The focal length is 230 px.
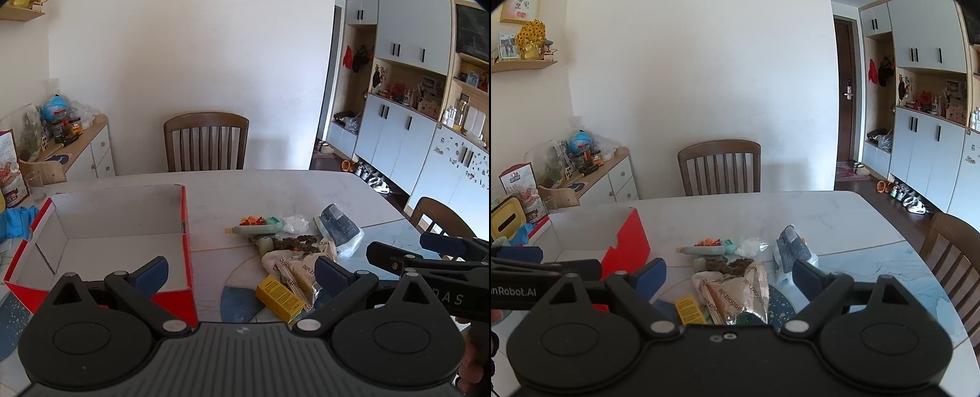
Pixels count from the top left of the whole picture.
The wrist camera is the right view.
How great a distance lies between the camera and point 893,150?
80.75 inches

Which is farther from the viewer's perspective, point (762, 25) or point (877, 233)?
point (762, 25)

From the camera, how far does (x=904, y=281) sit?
0.324m

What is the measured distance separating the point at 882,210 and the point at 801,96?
1.484 m

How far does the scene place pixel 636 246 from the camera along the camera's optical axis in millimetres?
414

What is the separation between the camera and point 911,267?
34.6 centimetres

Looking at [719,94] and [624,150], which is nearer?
[719,94]

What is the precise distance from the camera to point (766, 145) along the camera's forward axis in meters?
1.295

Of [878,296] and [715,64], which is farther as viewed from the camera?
[715,64]

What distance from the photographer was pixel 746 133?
49.55 inches

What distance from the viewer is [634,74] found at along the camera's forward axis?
1039 mm

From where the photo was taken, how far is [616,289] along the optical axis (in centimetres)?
7.2

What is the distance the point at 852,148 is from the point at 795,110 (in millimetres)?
2171

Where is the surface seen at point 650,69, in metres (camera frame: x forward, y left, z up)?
(1.036, 0.449, 0.776)

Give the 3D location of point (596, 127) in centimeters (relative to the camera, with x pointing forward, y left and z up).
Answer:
(116.9, 83.9, 50.3)

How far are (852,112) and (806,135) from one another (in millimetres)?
2018

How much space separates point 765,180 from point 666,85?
0.829 meters

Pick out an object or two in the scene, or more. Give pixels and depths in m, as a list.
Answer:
- yellow box [690,309]: 0.304 m
- dark blue packet [792,247]: 0.383 m
